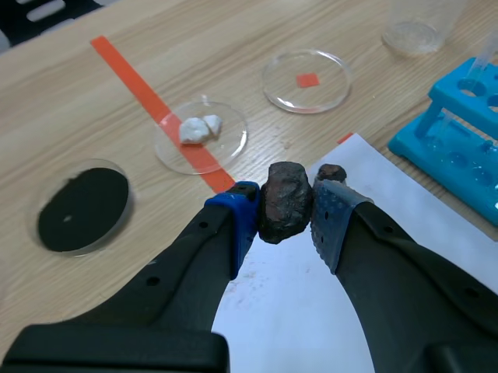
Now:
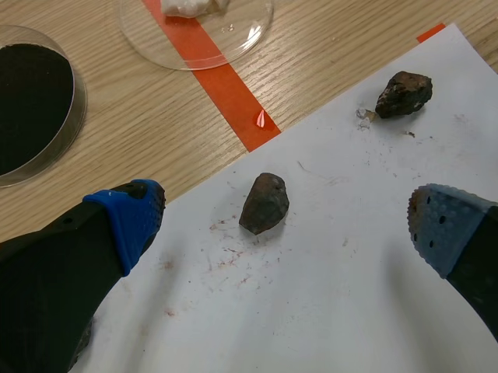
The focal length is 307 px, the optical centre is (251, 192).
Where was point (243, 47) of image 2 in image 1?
[231, 157]
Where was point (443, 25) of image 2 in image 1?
[352, 133]
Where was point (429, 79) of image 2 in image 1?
[341, 167]
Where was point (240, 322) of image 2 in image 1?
[239, 328]
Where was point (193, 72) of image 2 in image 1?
[200, 175]
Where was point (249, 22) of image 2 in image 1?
[233, 142]
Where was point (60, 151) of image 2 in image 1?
[119, 230]
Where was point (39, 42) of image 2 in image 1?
[105, 166]
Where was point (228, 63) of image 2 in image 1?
[221, 167]
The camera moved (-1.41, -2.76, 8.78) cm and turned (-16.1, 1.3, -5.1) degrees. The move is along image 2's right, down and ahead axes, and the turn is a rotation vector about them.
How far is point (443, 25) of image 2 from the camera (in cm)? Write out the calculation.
Match in image 1: (352, 133)
Lens distortion: small
Without the rotation = (352, 133) rotated by (16.1, -1.3, 5.1) degrees = (363, 47)
Shift in x = 363 − 443 = -80 px
Pixels from centre = 363 − 251 = 112 px
Depth = (focal length × move right − pixels from centre × move ahead) ÷ shift = (307 × (-1.41) − 112 × 8.78) ÷ (-80) = (-432.87 − 983.36) ÷ (-80) = -1416.23 ÷ (-80) = 17.7 cm
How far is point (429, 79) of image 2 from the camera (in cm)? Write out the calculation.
Match in image 1: (341, 167)
Lens distortion: small
Without the rotation = (341, 167) rotated by (16.1, -1.3, 5.1) degrees = (345, 85)
Shift in x = 345 − 429 = -84 px
Pixels from centre = 345 − 251 = 94 px
Depth = (focal length × move right − pixels from centre × move ahead) ÷ shift = (307 × (-1.41) − 94 × 8.78) ÷ (-84) = (-432.87 − 825.32) ÷ (-84) = -1258.19 ÷ (-84) = 15.0 cm
